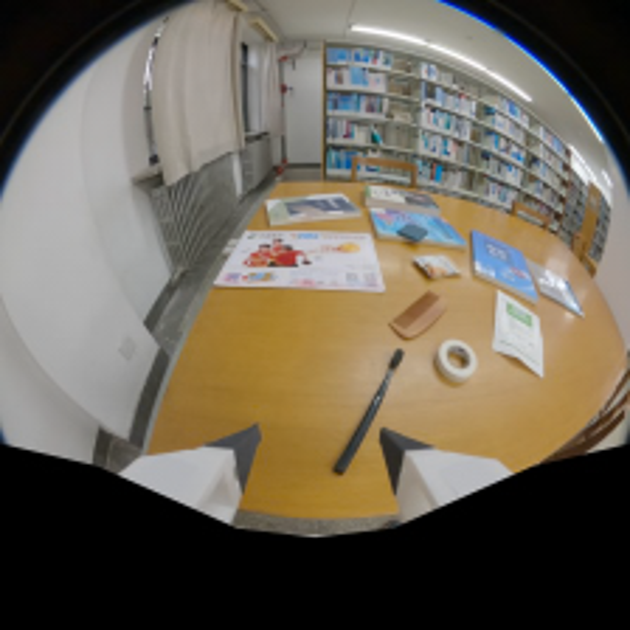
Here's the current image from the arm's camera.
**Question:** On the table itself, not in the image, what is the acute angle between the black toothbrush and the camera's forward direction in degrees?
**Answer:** 31 deg

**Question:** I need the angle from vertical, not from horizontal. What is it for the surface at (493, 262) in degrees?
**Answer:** 89 deg

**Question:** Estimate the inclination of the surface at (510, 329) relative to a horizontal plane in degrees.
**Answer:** 3 deg

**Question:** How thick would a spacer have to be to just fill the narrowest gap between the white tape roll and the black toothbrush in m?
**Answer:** 0.05 metres

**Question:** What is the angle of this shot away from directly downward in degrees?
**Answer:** 44 deg

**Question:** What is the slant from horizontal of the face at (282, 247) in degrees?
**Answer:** 1 deg

